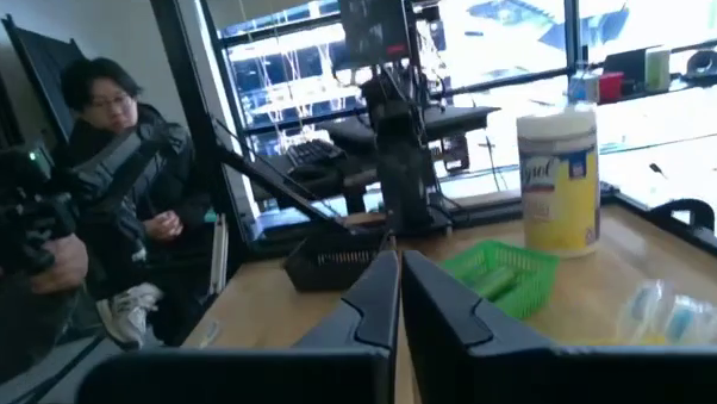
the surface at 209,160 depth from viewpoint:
727 millimetres
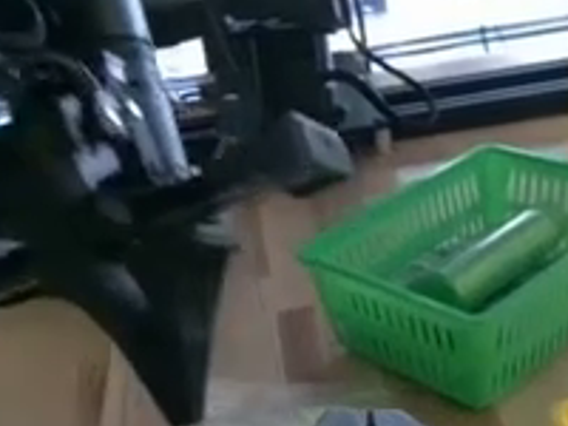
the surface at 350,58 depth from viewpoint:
733 millimetres
